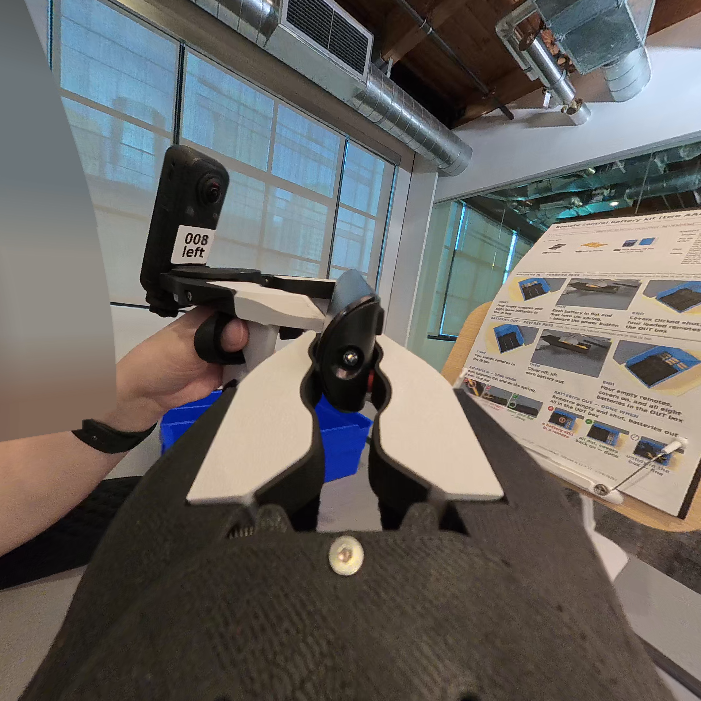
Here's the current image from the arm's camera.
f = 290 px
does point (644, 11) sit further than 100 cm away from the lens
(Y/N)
Y.
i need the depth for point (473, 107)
311.7 cm.
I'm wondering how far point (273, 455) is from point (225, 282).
15.7 cm.
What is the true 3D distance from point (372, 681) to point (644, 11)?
299.7 cm.
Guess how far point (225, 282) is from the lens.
19.7 cm.
